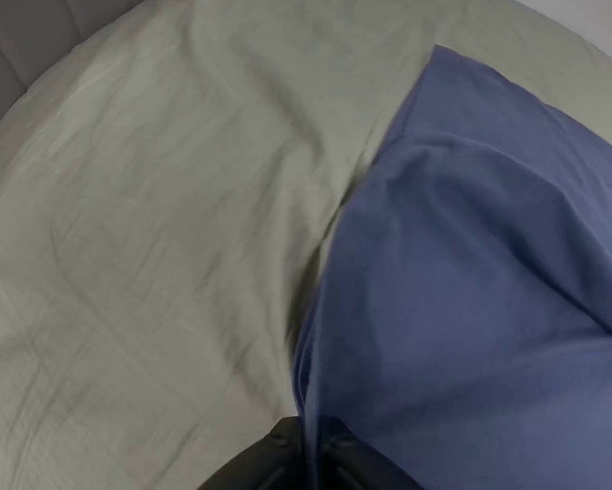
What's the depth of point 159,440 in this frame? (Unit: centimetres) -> 9.4 cm
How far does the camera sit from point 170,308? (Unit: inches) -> 4.8 in
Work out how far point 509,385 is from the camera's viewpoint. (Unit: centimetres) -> 10.7 cm
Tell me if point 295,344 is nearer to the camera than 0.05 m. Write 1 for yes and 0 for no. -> 0
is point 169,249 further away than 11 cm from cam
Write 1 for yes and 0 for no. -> 1
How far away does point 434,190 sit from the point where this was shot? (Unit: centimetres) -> 14.3 cm
